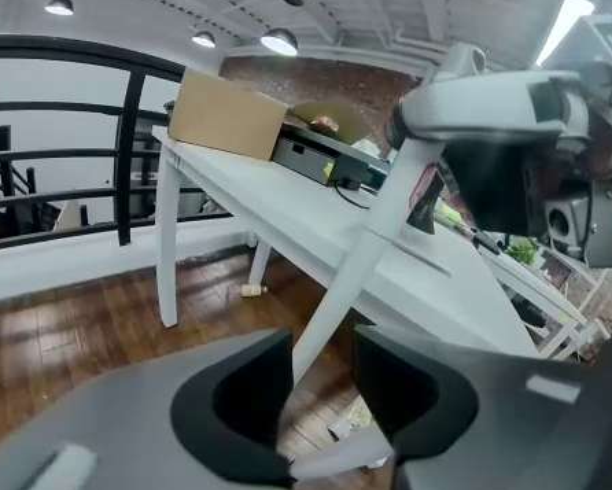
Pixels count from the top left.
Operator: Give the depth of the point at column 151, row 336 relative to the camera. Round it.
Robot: 72 centimetres
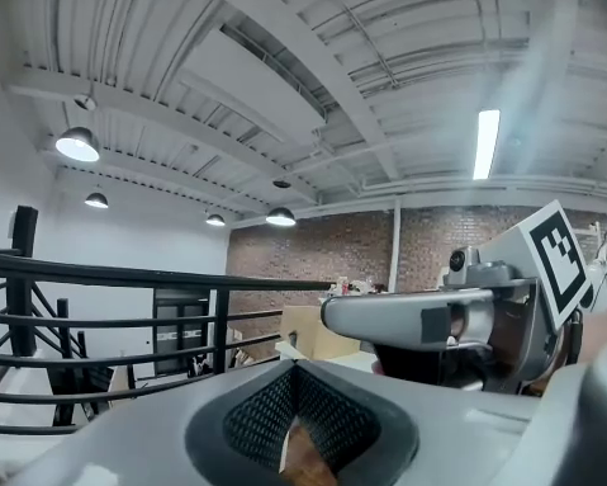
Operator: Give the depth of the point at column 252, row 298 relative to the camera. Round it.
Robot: 506 centimetres
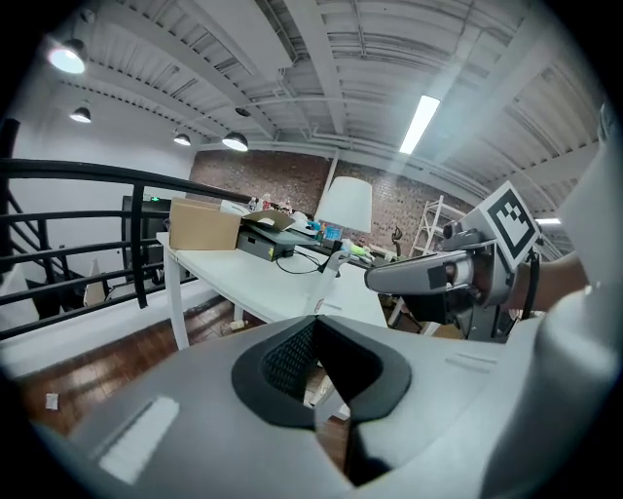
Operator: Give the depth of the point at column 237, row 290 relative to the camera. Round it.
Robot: 31 centimetres
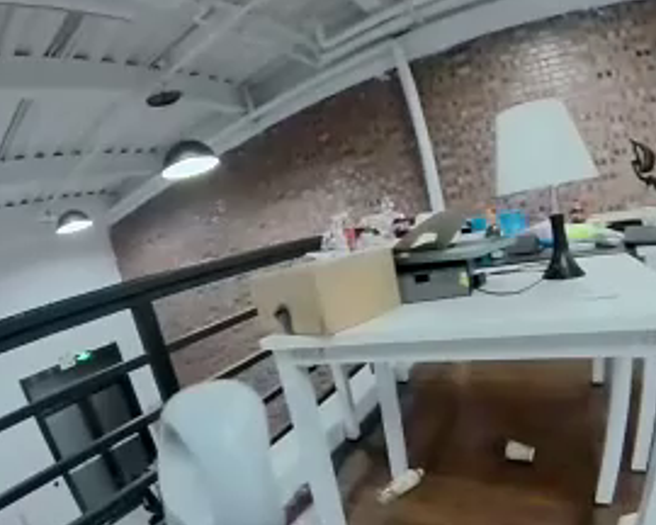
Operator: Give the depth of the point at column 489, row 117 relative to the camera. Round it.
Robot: 304 centimetres
